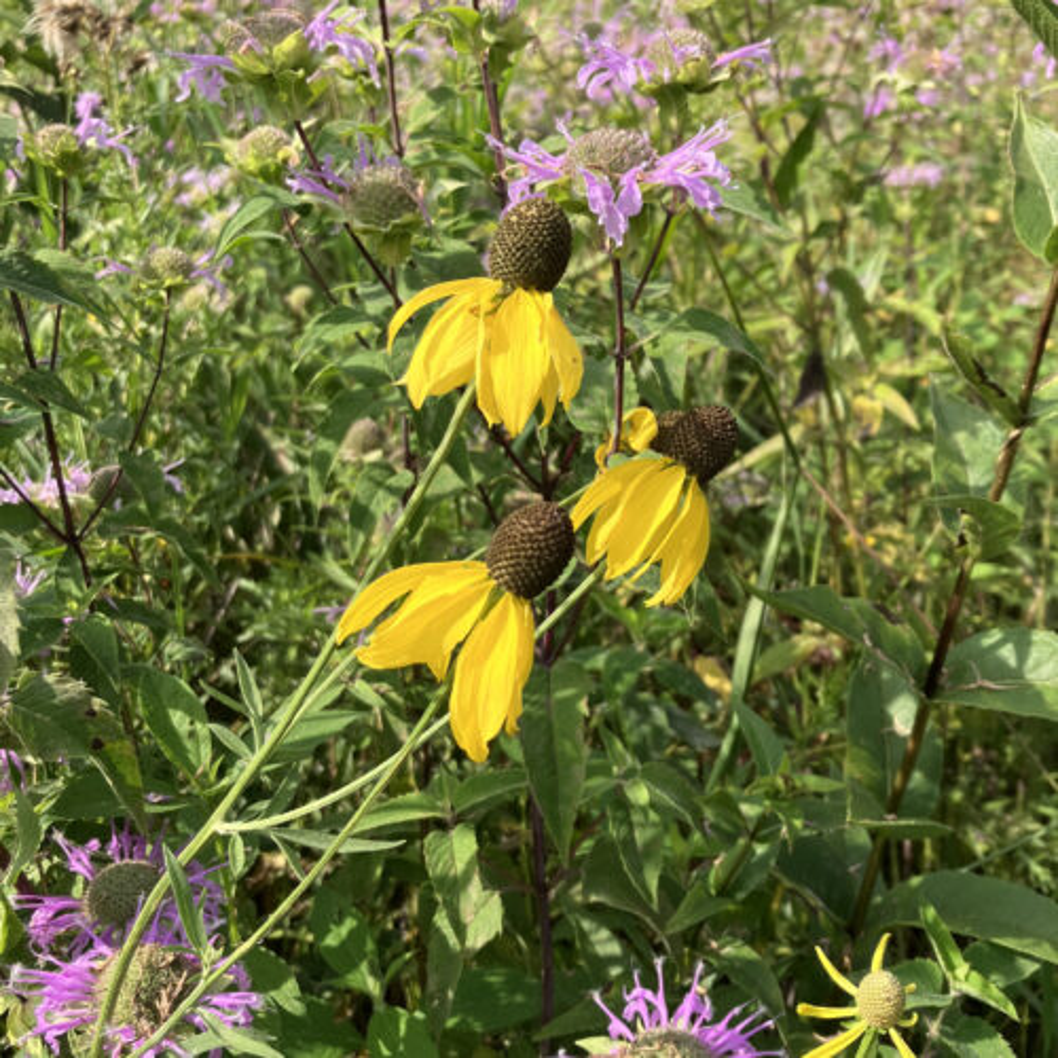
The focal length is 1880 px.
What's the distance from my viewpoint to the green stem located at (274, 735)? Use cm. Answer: I'd say 35.3 cm.
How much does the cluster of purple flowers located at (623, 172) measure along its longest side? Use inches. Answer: around 2.1 in
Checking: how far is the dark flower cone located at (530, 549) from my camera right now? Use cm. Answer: That's 35.8 cm.
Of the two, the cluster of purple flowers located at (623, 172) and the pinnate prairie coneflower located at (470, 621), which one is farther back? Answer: The farther one is the cluster of purple flowers.
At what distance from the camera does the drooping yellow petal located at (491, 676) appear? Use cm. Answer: Around 35.4 cm.
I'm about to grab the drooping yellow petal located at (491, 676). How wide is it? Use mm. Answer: 13 mm wide.
